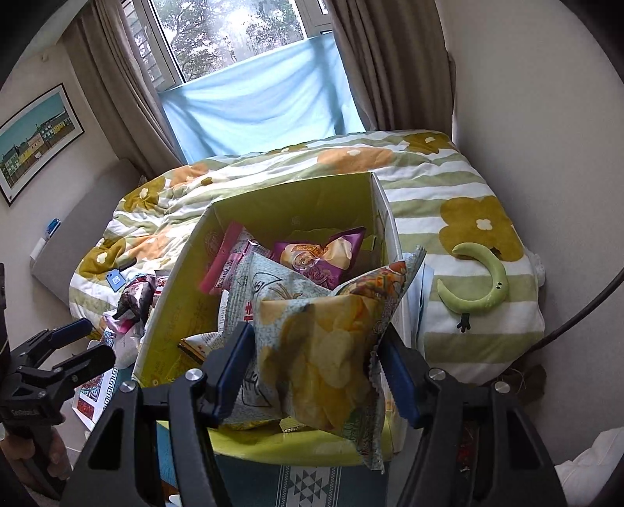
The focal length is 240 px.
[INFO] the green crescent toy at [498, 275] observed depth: 42.0 cm
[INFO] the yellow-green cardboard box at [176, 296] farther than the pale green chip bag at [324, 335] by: 15.9 cm
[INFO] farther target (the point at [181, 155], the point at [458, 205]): the point at [181, 155]
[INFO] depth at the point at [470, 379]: 41.5 cm
